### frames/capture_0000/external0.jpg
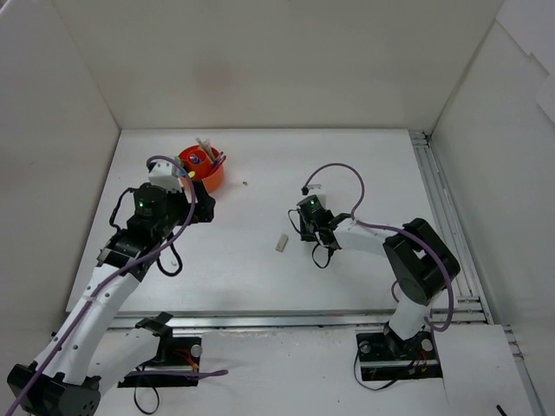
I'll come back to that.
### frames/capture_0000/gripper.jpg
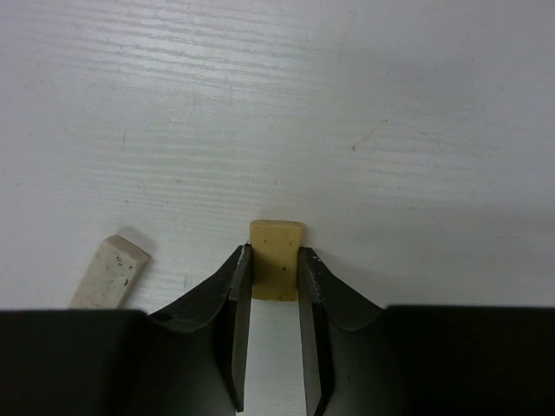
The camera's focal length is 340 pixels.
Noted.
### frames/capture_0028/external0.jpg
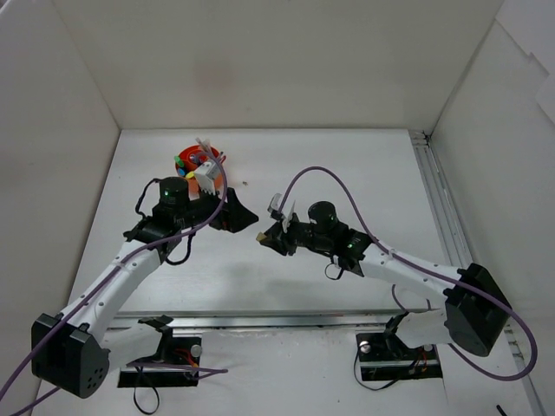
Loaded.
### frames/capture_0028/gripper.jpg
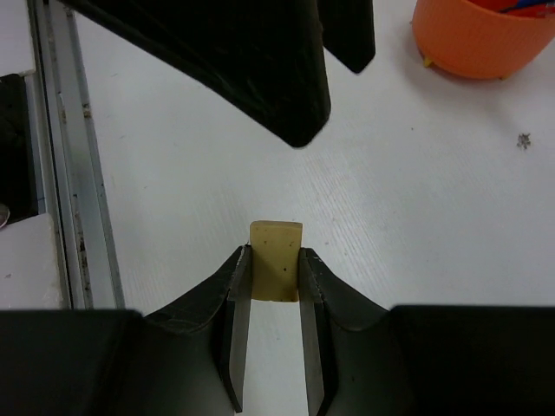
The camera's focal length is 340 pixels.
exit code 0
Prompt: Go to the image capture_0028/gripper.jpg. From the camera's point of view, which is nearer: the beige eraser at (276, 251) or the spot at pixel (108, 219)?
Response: That's the beige eraser at (276, 251).

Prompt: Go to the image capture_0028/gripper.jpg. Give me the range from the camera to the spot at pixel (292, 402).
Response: It's roughly 27.2 cm from the lens.

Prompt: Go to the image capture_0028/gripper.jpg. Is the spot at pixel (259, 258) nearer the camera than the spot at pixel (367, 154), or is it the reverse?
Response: The spot at pixel (259, 258), it seems.

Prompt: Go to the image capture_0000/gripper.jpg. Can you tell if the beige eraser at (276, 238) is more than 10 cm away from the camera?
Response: yes

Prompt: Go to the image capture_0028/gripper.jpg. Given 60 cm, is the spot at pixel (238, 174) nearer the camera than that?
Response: yes

